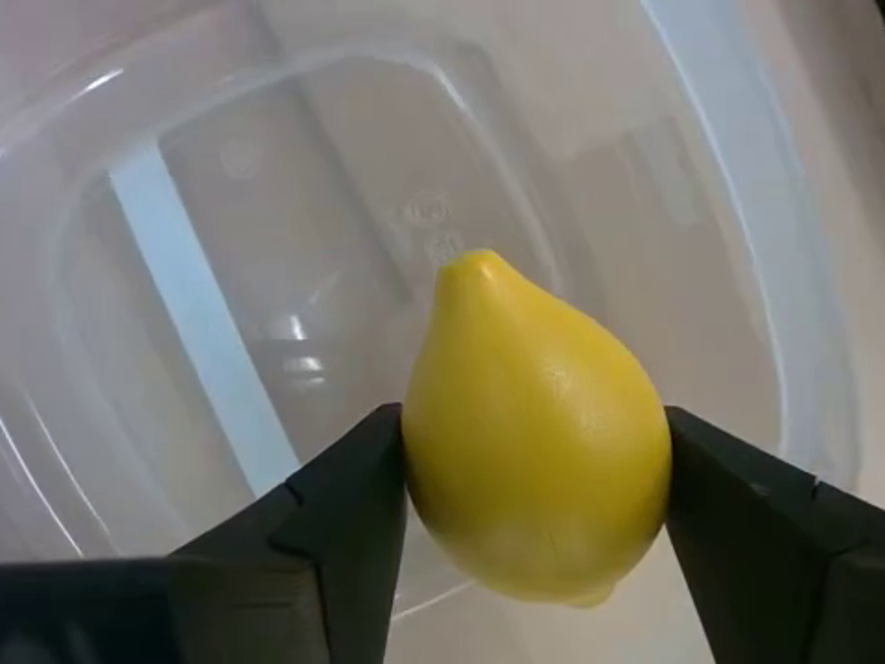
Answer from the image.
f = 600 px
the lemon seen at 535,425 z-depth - 8.4 centimetres
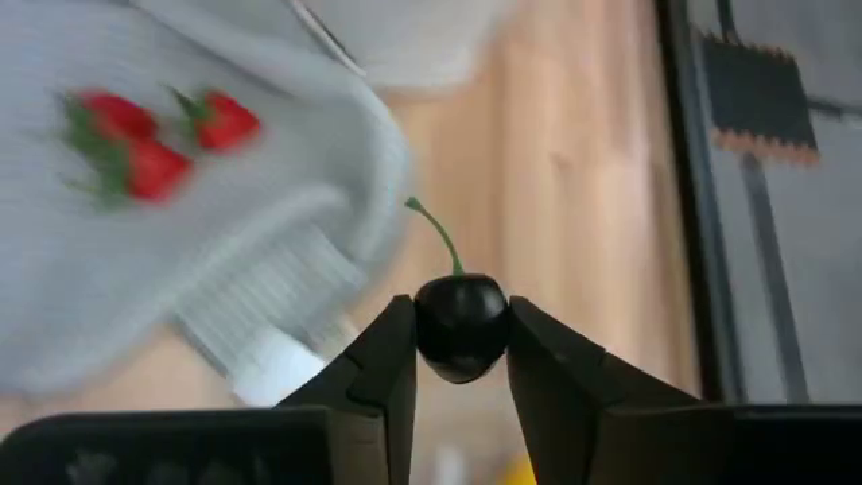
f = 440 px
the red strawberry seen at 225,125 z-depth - 23.0 centimetres
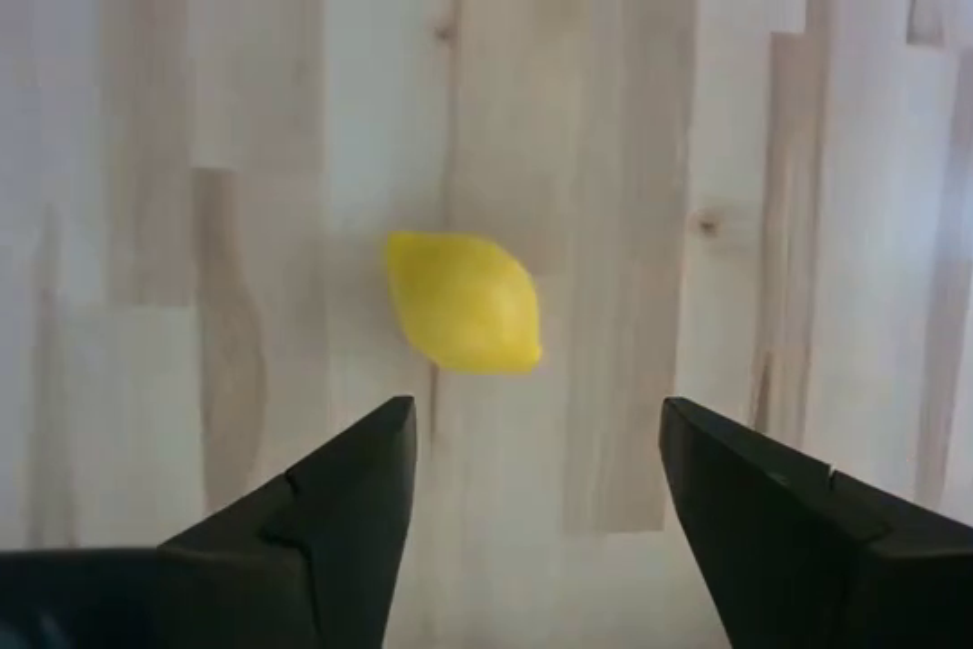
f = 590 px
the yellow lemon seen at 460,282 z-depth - 18.0 centimetres
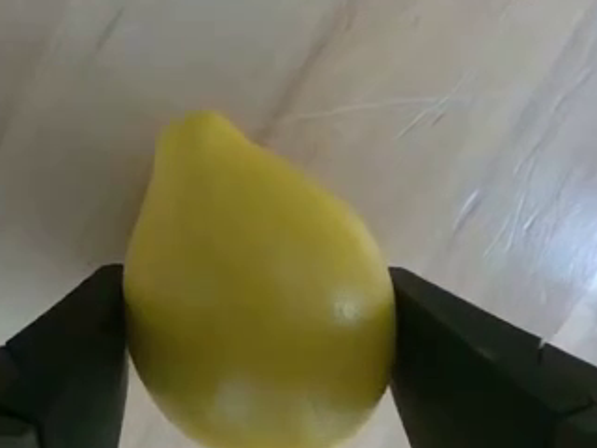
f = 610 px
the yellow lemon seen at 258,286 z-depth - 8.3 centimetres
